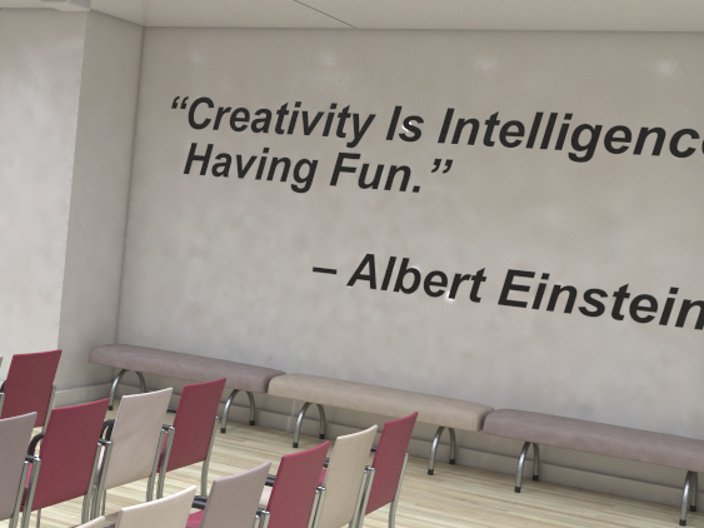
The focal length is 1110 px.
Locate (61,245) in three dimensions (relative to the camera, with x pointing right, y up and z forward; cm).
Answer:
(-256, 16, 971)

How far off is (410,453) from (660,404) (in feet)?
6.72

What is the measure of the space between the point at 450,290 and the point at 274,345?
1717 mm

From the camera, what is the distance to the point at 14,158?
9.93 meters

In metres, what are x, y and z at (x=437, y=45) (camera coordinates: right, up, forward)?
(0.70, 1.80, 9.13)

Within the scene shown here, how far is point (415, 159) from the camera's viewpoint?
922 centimetres

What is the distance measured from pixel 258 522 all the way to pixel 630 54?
5.31m

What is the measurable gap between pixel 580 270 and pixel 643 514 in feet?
6.12

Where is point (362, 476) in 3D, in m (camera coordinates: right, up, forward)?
(0.05, -1.06, 5.62)

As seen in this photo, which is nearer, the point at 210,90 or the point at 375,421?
the point at 375,421

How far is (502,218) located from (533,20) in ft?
5.19

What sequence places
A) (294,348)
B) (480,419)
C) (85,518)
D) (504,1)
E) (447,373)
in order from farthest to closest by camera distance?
(294,348) → (447,373) → (480,419) → (504,1) → (85,518)

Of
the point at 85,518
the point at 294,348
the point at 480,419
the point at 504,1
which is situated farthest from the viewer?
the point at 294,348

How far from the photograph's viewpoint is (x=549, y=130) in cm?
875

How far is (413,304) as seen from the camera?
924 cm

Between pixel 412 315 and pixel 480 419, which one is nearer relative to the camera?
pixel 480 419

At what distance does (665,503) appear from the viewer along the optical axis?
27.4 ft

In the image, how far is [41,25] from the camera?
980cm

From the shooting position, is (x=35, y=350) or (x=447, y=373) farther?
(x=35, y=350)

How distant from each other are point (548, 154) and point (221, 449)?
3.45m

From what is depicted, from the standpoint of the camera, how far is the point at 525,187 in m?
8.83

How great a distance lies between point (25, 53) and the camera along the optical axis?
9878 millimetres

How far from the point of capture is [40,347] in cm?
981
